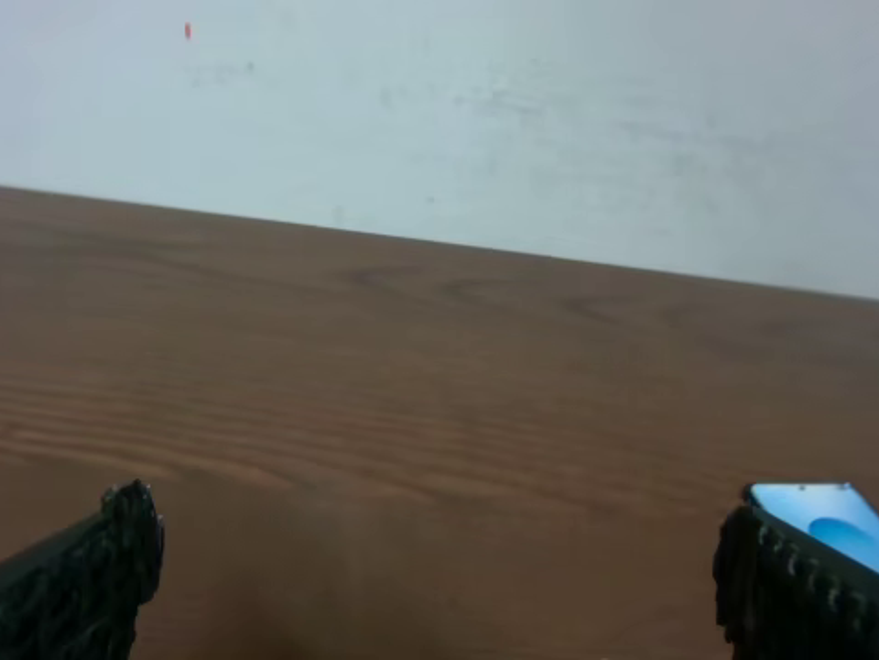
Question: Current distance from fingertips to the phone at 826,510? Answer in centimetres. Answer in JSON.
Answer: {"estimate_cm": 34.3}

